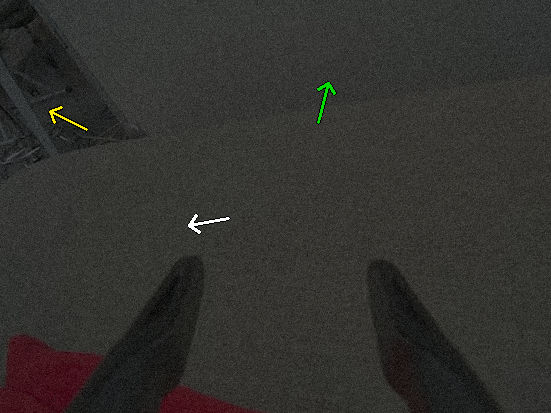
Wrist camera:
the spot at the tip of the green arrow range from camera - 63.4 cm
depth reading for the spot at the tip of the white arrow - 32.7 cm
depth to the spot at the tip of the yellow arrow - 226.1 cm
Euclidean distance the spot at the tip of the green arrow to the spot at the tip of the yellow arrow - 211.3 cm
